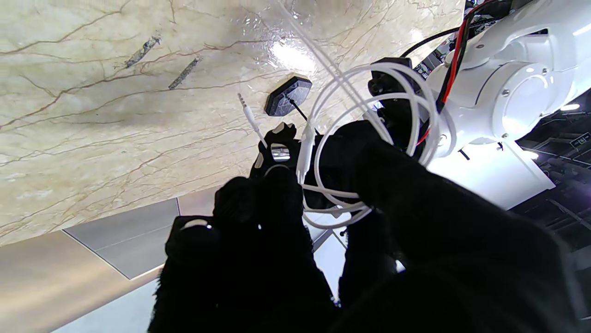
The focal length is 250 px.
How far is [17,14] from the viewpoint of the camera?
156 millimetres

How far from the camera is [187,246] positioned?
8.3 cm

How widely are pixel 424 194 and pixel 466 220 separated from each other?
0.038ft

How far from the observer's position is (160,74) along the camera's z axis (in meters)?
0.261

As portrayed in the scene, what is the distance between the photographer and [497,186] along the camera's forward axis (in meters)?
3.623

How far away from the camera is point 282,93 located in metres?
0.429

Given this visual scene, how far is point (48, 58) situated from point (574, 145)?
5.785 metres

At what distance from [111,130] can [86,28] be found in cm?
12.5

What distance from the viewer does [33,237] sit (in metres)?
0.356

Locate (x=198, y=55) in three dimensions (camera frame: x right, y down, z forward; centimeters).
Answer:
(-10.5, -12.0, 27.1)

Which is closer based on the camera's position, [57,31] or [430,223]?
[430,223]

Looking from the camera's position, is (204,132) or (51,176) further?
(204,132)

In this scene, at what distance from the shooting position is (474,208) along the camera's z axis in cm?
6.0

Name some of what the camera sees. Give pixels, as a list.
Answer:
- cable (380, 128)

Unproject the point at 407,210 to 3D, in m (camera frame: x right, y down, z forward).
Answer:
(0.031, 0.012, 0.069)

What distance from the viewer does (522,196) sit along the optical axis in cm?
368.6

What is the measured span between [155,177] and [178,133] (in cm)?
11.4

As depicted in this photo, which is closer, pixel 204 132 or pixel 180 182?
pixel 204 132
